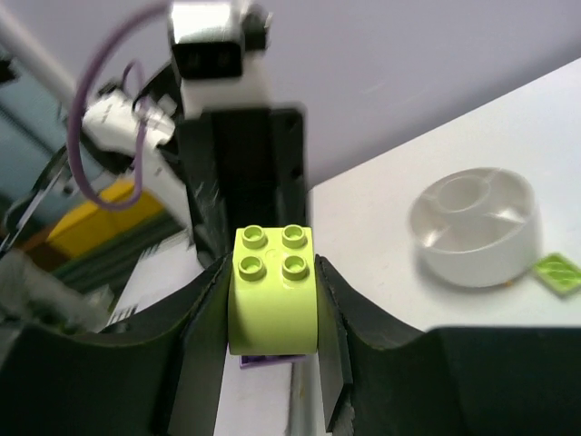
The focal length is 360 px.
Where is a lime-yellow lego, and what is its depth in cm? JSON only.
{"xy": [273, 285], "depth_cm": 12.9}
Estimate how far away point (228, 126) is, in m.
0.227
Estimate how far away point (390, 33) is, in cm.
69.2
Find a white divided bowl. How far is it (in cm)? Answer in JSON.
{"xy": [475, 224], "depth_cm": 42.4}
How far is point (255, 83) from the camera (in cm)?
22.6
